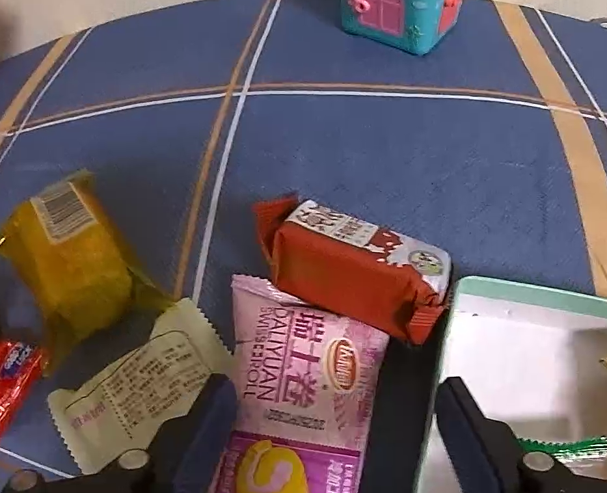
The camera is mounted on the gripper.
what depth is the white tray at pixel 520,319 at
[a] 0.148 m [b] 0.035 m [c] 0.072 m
[a]

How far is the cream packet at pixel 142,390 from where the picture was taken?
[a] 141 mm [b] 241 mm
[a]

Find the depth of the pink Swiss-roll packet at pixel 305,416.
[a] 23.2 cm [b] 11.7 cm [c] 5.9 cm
[b]

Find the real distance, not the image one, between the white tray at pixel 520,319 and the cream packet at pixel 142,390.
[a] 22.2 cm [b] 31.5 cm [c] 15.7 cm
[c]

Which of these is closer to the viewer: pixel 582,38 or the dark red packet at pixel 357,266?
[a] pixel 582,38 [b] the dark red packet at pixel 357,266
[b]

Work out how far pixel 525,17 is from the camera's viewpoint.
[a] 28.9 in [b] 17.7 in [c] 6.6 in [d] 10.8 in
[d]

